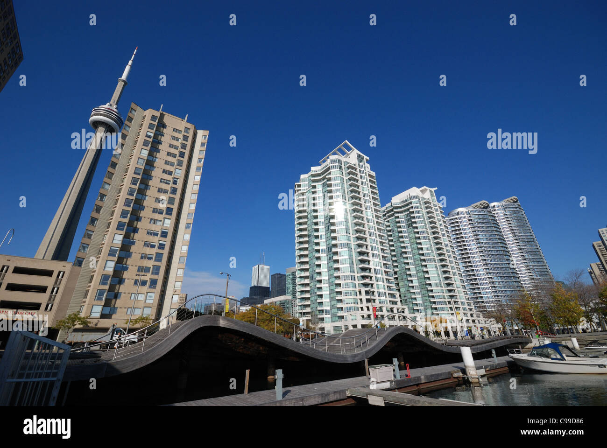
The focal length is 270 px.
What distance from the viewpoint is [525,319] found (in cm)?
6925

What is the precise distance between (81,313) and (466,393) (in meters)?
55.2

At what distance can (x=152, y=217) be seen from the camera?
58281 millimetres

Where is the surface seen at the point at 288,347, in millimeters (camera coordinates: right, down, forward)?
(-986, 8282, 18094)

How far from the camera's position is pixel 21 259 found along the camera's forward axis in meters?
44.9

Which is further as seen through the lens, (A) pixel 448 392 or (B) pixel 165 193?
(B) pixel 165 193

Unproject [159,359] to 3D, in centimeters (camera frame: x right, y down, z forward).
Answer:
(-753, 712, 1416)

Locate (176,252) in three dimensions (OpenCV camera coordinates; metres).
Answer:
(-27.98, 6.24, 59.56)

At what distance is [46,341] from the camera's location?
6.54 meters

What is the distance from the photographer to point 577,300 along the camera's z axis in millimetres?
52875

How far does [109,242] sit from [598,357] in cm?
7165

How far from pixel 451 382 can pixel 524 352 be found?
2537 centimetres

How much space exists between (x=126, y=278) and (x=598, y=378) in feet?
213

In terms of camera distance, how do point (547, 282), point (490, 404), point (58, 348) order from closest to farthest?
point (58, 348) → point (490, 404) → point (547, 282)

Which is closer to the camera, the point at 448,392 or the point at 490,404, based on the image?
the point at 490,404

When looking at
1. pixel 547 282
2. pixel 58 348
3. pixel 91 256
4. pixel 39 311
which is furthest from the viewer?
pixel 547 282

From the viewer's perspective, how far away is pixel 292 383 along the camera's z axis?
20047 mm

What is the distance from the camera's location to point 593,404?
49.1 ft

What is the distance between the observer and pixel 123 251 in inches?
2080

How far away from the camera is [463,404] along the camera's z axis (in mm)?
12047

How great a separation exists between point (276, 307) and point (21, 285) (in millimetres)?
43767

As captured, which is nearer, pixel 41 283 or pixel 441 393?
pixel 441 393

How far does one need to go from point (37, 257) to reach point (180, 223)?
43.9 metres
